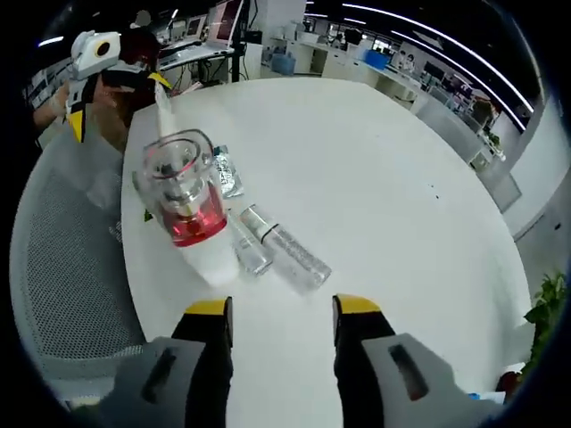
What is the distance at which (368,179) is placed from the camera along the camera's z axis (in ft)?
1.06

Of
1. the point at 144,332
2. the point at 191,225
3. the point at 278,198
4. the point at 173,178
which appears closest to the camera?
the point at 173,178

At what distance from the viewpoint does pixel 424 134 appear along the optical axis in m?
0.56

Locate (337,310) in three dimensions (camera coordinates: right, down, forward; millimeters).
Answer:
(28, 51, 86)

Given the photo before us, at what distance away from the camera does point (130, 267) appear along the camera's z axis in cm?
17.9

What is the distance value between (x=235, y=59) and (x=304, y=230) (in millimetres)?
794

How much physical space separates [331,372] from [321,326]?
0.06 meters

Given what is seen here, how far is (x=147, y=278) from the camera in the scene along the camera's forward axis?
0.18 metres

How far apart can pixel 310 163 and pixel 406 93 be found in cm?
460.6

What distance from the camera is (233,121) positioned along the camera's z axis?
378mm

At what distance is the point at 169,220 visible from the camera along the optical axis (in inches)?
3.33

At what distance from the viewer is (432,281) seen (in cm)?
21.9

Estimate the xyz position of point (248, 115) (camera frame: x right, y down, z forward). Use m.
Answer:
(-0.084, -0.234, 0.399)

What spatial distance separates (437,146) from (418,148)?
20.3cm

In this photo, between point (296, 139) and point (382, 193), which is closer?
point (382, 193)

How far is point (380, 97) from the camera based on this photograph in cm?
71.2

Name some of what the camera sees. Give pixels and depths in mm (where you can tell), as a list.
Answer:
- red collar (182, 192): 75 mm
- white mesh chair (67, 267)

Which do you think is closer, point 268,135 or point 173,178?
point 173,178
